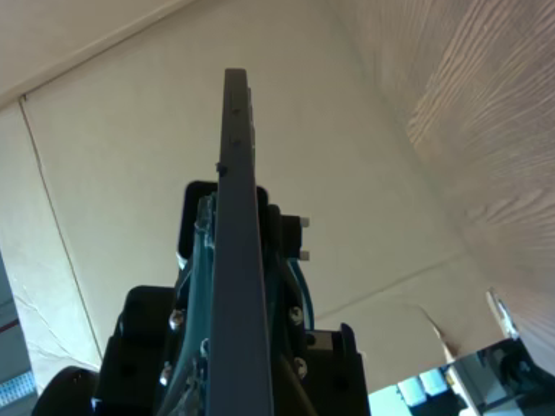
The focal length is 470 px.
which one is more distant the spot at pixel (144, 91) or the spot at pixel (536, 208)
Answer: The spot at pixel (144, 91)
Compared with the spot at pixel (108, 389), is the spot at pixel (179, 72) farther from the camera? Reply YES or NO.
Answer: YES
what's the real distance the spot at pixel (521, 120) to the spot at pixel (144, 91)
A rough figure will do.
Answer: Roughly 75 cm
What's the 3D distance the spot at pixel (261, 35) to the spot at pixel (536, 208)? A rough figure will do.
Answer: Roughly 64 cm
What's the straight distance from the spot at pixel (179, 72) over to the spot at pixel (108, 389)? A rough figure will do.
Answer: Roughly 85 cm
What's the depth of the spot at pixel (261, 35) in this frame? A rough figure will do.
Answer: Roughly 91 cm
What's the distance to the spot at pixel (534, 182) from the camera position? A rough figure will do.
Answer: Roughly 43 cm
